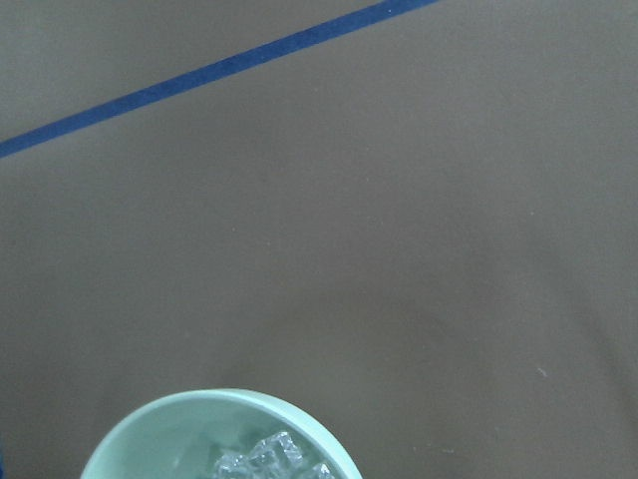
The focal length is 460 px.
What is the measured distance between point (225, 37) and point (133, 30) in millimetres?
61

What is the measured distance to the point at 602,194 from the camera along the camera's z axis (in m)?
0.209

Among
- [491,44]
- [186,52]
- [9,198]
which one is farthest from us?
[9,198]

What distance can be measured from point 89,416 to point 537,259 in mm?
257

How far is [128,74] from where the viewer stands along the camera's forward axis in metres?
0.272

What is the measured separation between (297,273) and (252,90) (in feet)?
0.339

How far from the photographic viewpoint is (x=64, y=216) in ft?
0.908

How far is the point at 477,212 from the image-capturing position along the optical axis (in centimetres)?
22.2

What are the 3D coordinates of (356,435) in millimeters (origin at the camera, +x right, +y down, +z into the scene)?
(18, 98, 228)

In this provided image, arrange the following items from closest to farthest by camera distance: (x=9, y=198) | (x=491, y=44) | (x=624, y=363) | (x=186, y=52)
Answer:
1. (x=624, y=363)
2. (x=491, y=44)
3. (x=186, y=52)
4. (x=9, y=198)

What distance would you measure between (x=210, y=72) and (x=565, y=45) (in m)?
0.182

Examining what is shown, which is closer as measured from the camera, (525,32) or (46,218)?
(525,32)

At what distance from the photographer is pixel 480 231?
0.221 meters

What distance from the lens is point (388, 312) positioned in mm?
228

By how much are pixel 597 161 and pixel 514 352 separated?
0.096 metres

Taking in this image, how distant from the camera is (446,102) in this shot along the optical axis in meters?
0.228

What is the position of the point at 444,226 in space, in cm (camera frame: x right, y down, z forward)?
(6.0, -0.6, 22.5)

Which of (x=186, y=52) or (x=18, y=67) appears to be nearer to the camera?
(x=186, y=52)

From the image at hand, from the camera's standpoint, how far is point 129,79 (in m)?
0.271

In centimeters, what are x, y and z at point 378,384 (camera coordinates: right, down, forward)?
(2.9, 7.2, 22.7)

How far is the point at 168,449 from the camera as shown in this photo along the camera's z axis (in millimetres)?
227

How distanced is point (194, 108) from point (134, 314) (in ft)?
0.400
